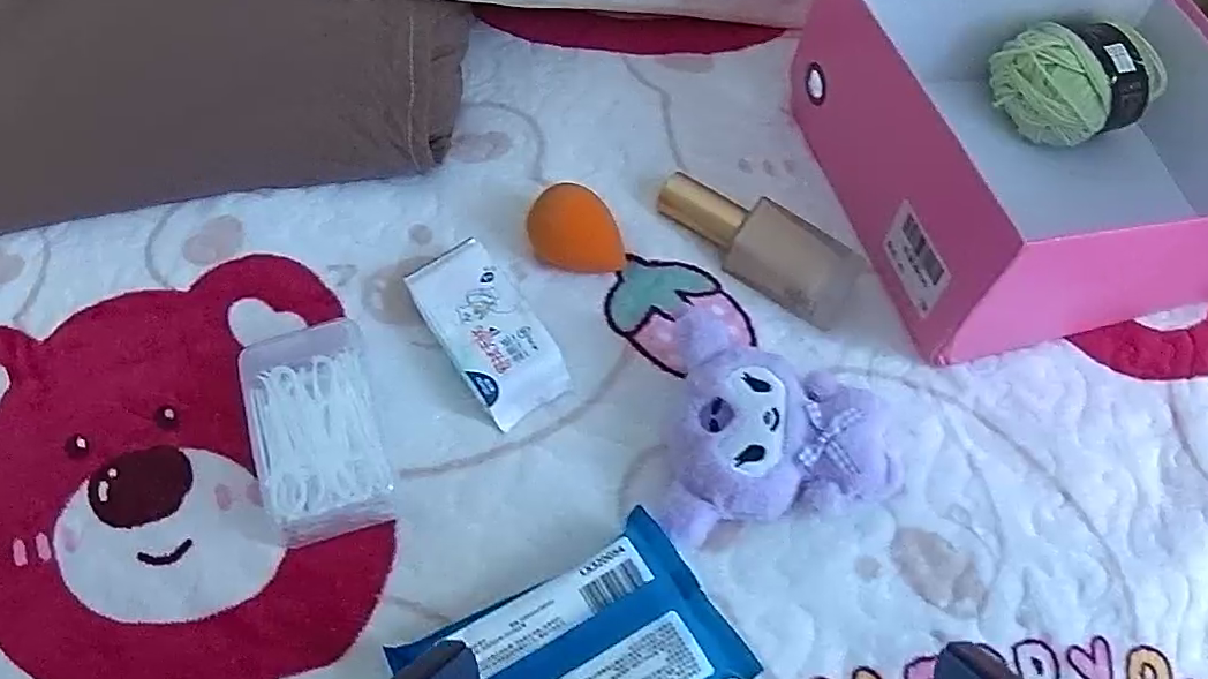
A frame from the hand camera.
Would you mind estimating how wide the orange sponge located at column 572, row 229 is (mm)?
Approx. 44 millimetres.
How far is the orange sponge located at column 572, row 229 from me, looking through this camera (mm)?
Approx. 396 millimetres.
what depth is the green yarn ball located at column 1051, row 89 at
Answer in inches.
Approx. 18.1 inches.
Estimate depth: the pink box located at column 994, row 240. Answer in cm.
Approx. 34.5 centimetres.
